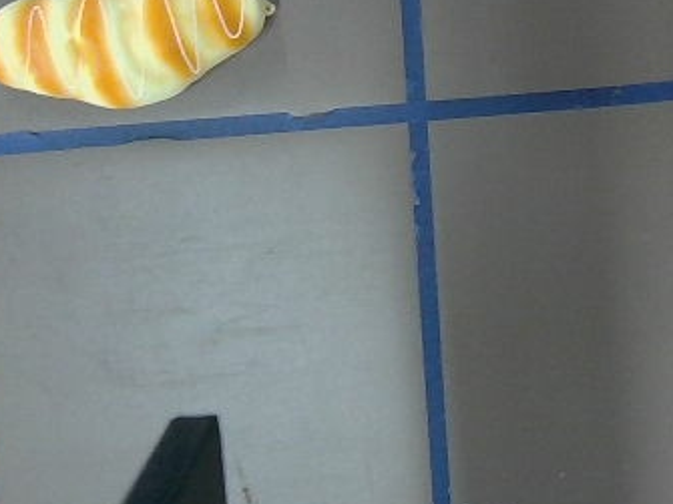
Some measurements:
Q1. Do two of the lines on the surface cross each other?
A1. Yes, two lines cross in the upper part of the photo.

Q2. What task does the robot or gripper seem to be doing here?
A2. It may be getting ready to pick up or move an item on the taped surface, though nothing is being held in view.

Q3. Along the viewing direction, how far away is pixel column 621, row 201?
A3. 46.4 centimetres

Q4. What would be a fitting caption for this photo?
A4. A toy bread loaf with orange stripes lies on a grey surface marked with blue tape.

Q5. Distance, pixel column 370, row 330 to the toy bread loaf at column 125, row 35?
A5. 18.7 centimetres

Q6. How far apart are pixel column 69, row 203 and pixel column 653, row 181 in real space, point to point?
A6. 29.4 centimetres

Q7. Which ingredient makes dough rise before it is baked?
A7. Yeast

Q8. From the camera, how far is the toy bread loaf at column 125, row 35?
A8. 42.9 centimetres

